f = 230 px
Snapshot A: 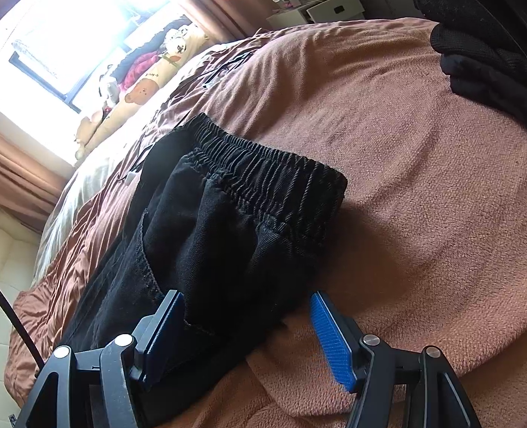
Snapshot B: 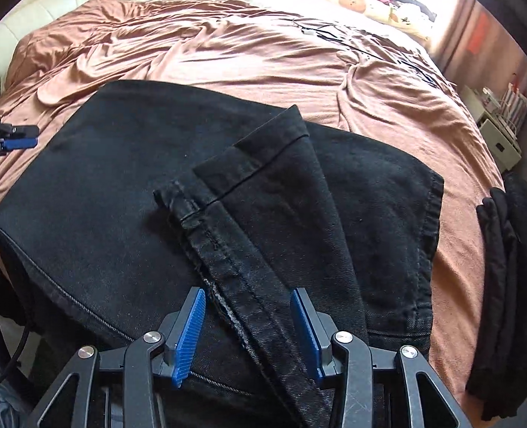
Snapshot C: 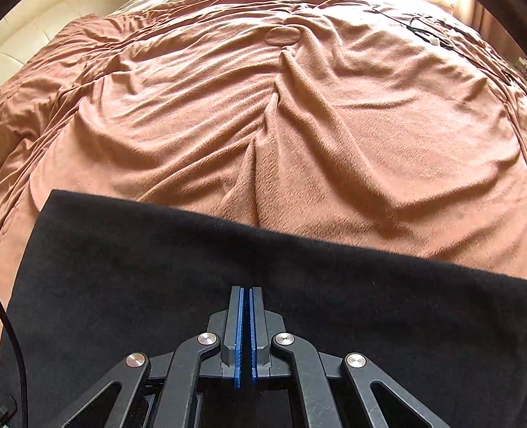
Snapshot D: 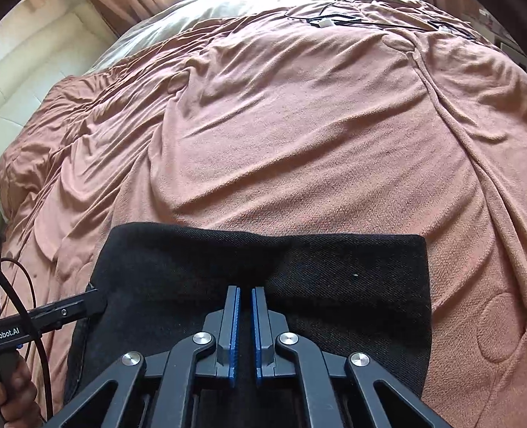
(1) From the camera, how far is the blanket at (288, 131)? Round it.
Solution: Around 9 inches.
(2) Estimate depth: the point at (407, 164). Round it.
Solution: Around 7 inches.
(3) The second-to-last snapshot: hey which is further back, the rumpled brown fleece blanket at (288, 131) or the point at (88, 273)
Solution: The rumpled brown fleece blanket at (288, 131).
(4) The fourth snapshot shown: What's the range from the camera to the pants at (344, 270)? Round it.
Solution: Around 5 inches.
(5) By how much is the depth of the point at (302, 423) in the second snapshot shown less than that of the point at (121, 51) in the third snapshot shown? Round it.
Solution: 11 inches.
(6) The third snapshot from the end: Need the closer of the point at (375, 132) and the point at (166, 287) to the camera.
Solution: The point at (166, 287).
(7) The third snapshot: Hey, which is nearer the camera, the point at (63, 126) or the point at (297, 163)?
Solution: The point at (297, 163).
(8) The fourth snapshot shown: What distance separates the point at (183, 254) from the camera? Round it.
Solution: Around 6 inches.
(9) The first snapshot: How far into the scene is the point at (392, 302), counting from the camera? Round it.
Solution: Around 5 inches.
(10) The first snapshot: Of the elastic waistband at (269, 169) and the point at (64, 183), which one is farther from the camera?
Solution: The point at (64, 183).
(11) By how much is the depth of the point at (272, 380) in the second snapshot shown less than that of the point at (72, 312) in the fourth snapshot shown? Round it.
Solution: 1 inch.
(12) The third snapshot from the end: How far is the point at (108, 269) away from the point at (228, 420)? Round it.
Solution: Around 5 inches.
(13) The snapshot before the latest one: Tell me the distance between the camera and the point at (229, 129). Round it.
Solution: Around 8 inches.
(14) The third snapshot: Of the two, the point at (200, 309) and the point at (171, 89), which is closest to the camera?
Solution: The point at (200, 309).
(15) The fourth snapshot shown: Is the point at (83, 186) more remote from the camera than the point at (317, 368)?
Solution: Yes.
